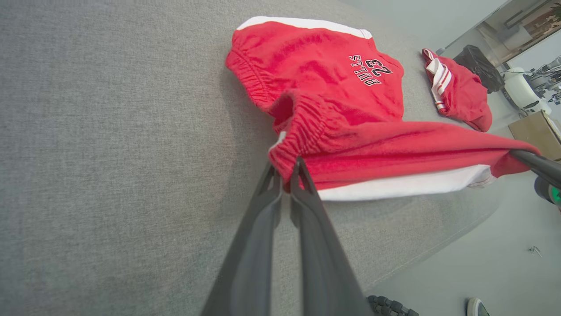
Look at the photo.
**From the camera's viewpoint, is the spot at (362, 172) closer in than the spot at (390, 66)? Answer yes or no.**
Yes

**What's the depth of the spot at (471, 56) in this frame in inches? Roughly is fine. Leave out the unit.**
39

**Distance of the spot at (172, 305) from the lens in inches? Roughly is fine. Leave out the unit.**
6

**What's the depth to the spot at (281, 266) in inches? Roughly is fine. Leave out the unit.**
7

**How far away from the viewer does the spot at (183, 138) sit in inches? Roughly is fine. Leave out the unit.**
7

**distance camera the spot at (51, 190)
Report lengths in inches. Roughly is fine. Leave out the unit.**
5

